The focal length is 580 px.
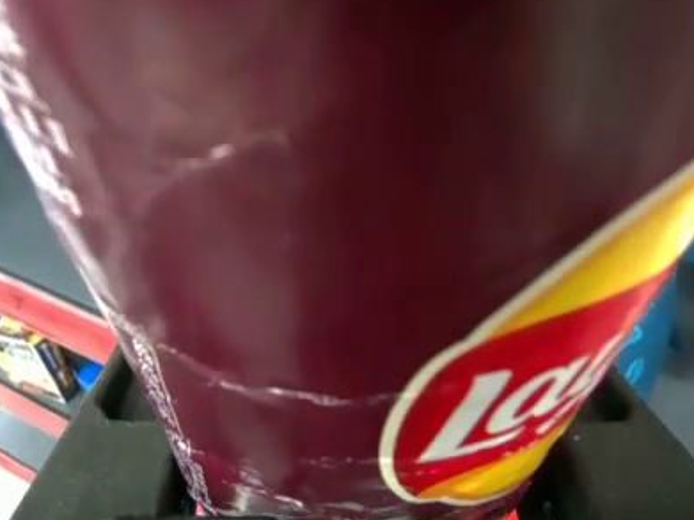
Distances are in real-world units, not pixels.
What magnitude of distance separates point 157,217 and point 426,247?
0.81 inches

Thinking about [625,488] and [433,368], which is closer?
[433,368]

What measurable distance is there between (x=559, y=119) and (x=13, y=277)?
567mm

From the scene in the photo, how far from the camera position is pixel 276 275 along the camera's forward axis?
0.04 meters

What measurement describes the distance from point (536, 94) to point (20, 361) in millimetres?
936

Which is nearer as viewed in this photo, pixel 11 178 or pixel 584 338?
pixel 584 338

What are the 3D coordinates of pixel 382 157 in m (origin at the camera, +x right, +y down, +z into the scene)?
(0.002, -0.007, 0.037)

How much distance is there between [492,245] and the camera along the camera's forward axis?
4.2 centimetres

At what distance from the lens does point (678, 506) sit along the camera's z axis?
7.3 centimetres

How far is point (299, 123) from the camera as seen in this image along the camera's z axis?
1.41 inches

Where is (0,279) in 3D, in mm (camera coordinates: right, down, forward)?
(-324, 19, 510)

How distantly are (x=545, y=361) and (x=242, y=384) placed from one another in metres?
0.03

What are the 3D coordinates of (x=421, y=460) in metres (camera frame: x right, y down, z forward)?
(0.008, 0.022, 0.062)

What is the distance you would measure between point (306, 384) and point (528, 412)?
0.079 ft

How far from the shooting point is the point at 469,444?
6.2 centimetres

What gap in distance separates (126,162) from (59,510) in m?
0.05

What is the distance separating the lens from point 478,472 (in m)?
0.07

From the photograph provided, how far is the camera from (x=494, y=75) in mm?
34

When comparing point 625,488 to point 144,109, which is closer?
point 144,109

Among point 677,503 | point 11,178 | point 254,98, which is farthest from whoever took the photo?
point 11,178

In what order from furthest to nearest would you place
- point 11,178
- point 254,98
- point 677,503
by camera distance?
point 11,178, point 677,503, point 254,98

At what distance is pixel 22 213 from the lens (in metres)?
0.56

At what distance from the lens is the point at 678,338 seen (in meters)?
0.47
